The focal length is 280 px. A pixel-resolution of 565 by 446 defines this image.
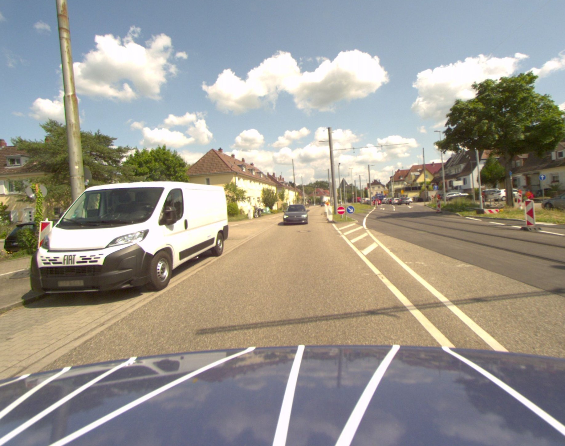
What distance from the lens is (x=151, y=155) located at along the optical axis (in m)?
37.1

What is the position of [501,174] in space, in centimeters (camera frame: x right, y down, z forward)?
(3249, -718, 3888)

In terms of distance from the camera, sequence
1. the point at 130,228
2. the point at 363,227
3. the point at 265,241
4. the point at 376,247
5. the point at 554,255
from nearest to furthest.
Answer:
the point at 130,228
the point at 554,255
the point at 376,247
the point at 265,241
the point at 363,227

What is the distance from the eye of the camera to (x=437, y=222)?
59.4 ft

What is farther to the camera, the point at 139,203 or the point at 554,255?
the point at 554,255

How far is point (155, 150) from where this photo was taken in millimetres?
38423

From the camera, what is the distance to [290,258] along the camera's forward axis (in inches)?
339

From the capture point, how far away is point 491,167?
4019cm

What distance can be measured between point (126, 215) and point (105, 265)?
239 centimetres

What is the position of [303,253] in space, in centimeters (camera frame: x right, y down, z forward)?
(73, 103, 953)

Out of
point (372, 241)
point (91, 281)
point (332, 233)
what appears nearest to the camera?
point (91, 281)

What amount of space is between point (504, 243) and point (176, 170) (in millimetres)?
35927

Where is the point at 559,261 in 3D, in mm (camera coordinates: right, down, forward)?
(6837, 962, 6518)

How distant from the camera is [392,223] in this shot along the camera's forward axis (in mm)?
19518

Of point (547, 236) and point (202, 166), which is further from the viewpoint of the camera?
point (202, 166)

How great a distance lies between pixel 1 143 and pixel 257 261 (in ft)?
136

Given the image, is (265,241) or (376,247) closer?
(376,247)

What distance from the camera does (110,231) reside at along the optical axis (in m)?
5.22

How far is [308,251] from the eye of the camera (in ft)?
32.3

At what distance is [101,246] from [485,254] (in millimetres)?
9367

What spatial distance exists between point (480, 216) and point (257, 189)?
37.2 metres

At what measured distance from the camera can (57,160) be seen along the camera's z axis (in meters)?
25.4

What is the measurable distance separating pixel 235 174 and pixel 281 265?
111 ft
